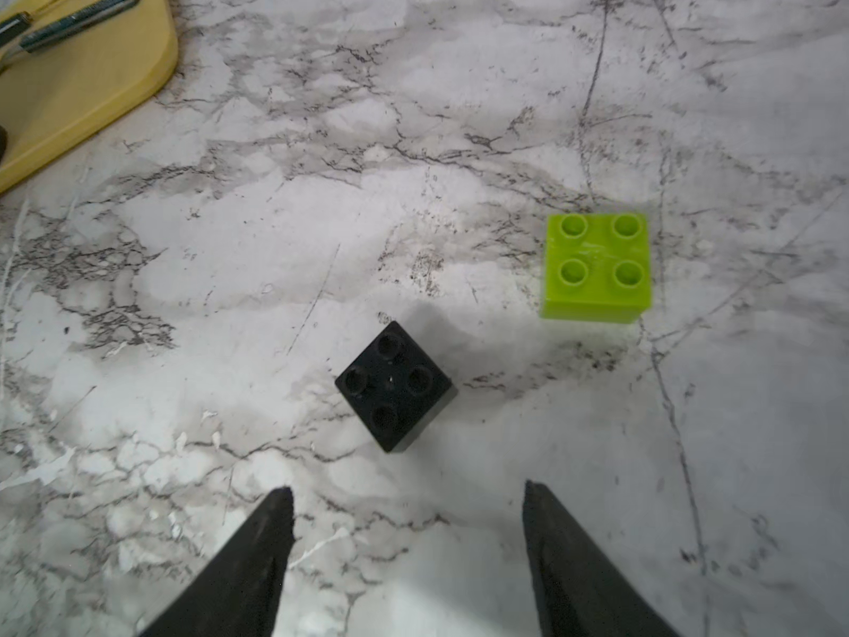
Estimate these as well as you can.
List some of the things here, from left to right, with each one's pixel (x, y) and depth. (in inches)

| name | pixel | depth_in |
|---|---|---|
| black toy block | [395, 389] | 4.9 |
| green toy block | [597, 268] | 4.7 |

